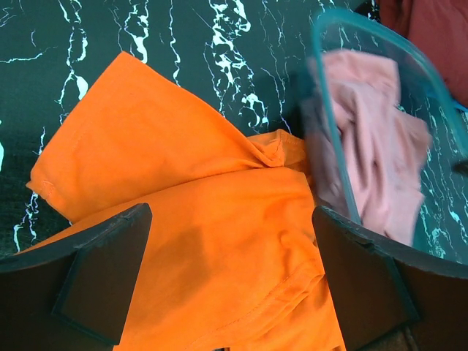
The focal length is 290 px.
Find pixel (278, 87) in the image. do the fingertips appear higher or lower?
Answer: lower
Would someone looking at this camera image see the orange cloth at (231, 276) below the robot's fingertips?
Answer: yes
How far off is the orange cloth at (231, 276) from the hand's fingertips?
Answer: roughly 10 cm
